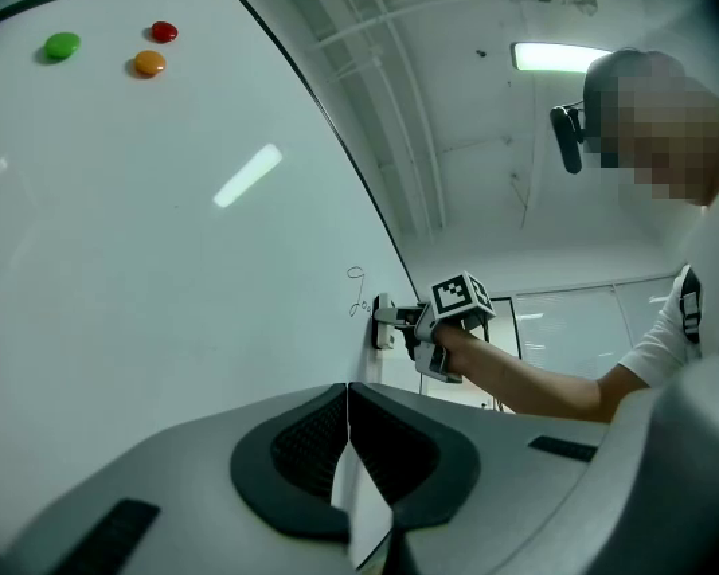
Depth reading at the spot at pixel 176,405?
~9.3 cm
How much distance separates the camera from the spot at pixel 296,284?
~22.0 cm
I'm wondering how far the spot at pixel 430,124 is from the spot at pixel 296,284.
~235.8 cm
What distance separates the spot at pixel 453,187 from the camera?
~228.3 cm
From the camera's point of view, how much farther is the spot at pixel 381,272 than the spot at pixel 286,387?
~30.0 cm
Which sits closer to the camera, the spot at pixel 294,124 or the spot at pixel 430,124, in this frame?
The spot at pixel 294,124
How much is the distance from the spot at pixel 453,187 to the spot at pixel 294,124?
~260.4 cm
